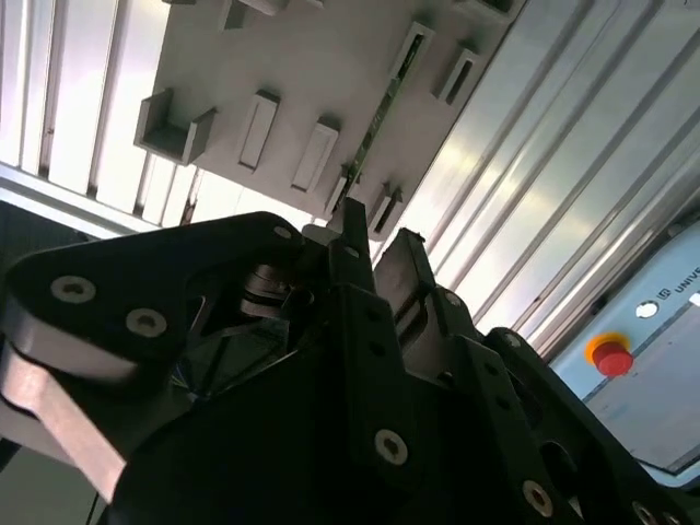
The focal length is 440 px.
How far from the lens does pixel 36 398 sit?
6.9cm

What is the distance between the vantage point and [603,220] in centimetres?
35.6

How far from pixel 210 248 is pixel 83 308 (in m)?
0.031

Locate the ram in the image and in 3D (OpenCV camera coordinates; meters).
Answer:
[383, 104], at (0.025, -0.110, 0.308)

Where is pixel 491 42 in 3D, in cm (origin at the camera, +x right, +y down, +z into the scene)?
(9.6, -14.5, 28.7)

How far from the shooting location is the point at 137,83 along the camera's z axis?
0.315 metres

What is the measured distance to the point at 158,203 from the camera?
36.4 cm

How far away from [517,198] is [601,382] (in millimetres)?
199

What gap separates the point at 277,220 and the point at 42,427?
0.223ft

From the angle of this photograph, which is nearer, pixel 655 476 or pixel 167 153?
pixel 167 153

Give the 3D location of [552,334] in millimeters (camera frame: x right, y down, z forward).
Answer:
(198, 72, 418)

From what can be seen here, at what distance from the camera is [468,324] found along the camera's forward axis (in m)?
0.120

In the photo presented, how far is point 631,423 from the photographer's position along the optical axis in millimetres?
440

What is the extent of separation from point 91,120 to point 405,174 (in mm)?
245

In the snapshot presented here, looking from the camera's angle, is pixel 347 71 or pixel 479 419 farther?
pixel 347 71

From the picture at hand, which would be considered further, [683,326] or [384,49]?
[683,326]

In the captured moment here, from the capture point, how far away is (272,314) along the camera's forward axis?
0.363 ft

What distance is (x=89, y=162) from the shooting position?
1.139 feet

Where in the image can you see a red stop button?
(611,354)
